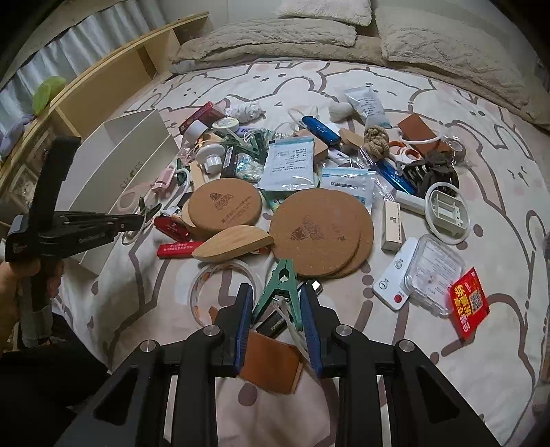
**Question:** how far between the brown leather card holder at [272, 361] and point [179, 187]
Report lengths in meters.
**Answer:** 0.308 m

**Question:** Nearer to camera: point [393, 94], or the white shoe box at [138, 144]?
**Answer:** the white shoe box at [138, 144]

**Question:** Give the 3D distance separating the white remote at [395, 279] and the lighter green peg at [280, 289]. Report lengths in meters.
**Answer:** 0.139 m

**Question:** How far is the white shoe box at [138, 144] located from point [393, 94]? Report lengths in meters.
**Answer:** 0.573 m

